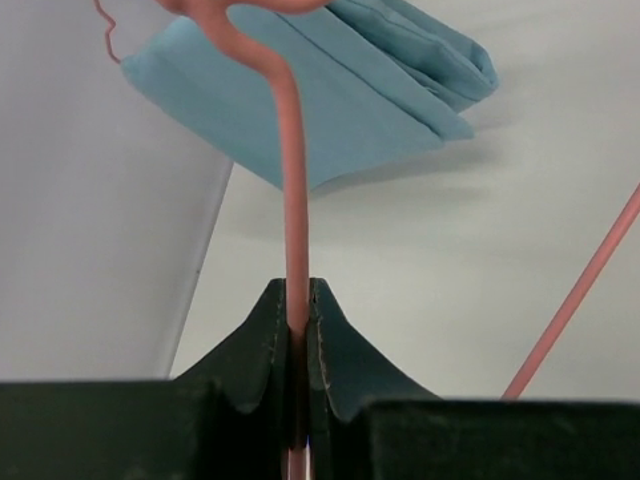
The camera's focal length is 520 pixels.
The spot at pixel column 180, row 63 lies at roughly forty-three centimetres from the camera.
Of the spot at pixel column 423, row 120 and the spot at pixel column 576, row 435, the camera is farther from the spot at pixel column 423, row 120.
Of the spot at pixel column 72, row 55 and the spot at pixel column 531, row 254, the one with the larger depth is the spot at pixel column 72, row 55.
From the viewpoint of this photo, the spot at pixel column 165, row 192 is seventy-four centimetres away.
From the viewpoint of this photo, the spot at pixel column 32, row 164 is sixty centimetres away.
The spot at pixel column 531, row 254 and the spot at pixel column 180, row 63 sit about thirty-five centimetres from each other.
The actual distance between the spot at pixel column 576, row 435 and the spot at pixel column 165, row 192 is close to seventy-five centimetres.
